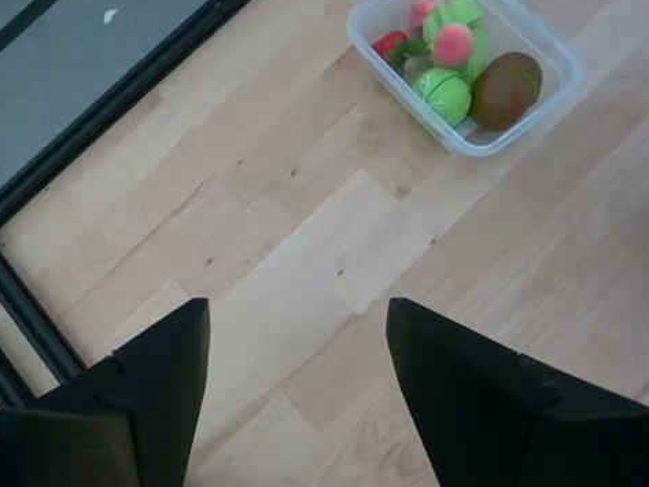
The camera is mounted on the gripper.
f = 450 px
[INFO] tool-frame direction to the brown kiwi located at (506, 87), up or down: Up
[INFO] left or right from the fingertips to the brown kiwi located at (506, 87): Right
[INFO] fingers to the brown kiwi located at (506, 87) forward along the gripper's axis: 0.278 metres
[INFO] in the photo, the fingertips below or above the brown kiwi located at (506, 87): Below
